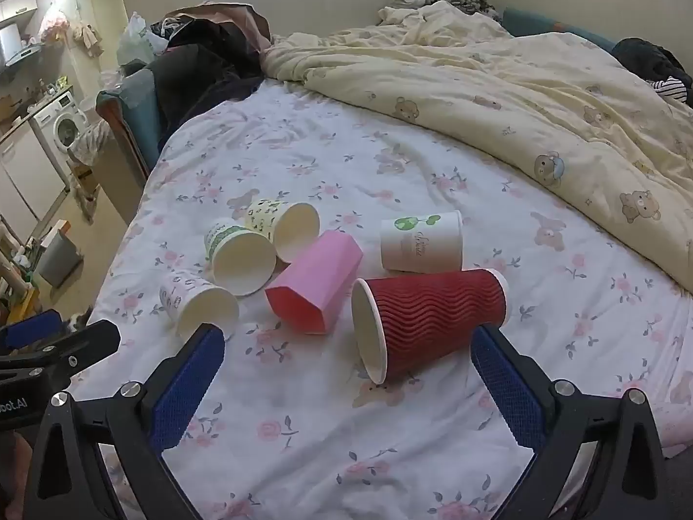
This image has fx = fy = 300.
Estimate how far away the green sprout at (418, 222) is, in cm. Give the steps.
True size ≈ 4.4 cm
Endpoints: (394, 224), (438, 221)
Apparent size = √((438 - 394)² + (224 - 221)²) = 44 px
Distance from the camera = focal length × true size / apparent size = 300 × 4.4 / 44 = 30.0 cm
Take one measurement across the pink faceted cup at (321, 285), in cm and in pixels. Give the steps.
True size ≈ 10.6 cm
Endpoints: (285, 322), (359, 246)
Apparent size = √((359 - 285)² + (322 - 246)²) = 106 px
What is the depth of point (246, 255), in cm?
29.7
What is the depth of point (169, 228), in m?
0.395
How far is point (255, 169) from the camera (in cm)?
49.5
